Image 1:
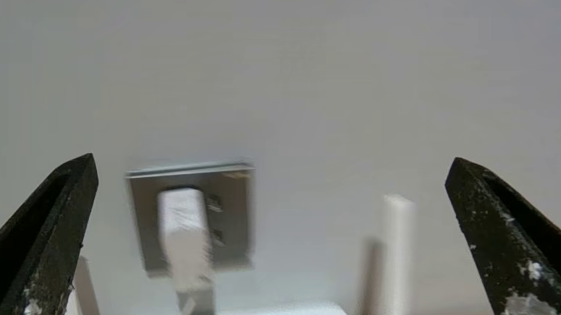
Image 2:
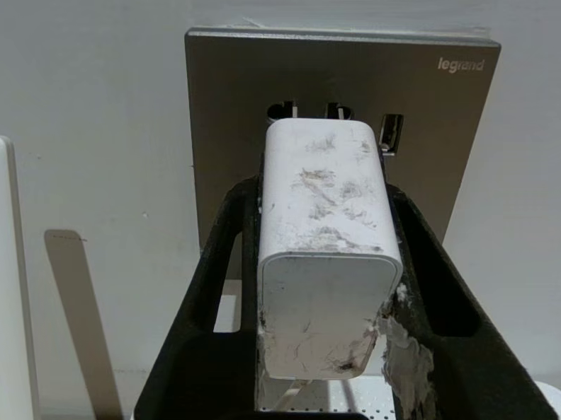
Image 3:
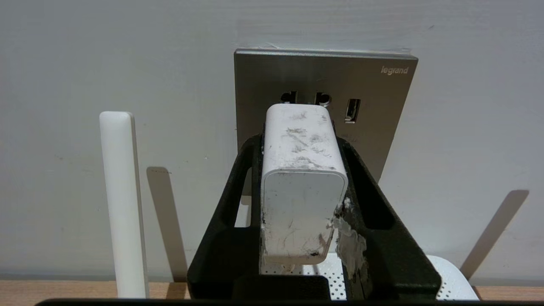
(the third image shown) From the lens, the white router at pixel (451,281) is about 0.208 m away.
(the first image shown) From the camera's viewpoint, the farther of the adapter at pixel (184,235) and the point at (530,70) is the point at (530,70).
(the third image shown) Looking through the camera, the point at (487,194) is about 0.182 m away.
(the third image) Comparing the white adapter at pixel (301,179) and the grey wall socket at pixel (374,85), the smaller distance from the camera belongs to the white adapter.
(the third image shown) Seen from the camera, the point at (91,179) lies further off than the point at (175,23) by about 0.050 m.
